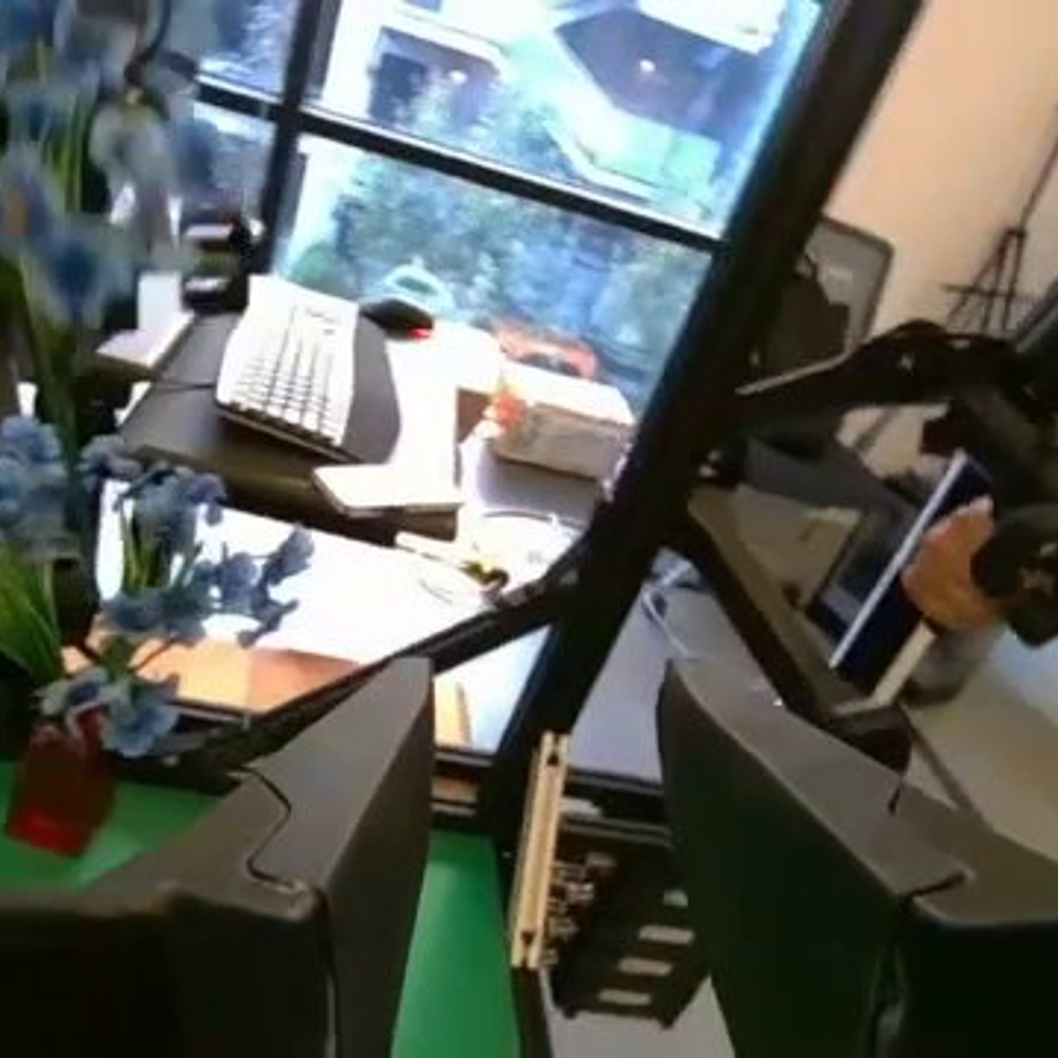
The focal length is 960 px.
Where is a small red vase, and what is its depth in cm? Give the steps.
Position in the image: (63, 774)
Opposite edges: (16, 773), (111, 805)
Apparent size = √((111 - 16)² + (805 - 773)²) = 100 px
Actual size ≈ 6.2 cm
Distance from the camera = focal length × actual size / apparent size = 960 × 6.2 / 100 = 59.5 cm
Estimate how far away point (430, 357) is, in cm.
133.7
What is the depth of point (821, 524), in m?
3.034
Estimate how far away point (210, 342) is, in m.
1.089
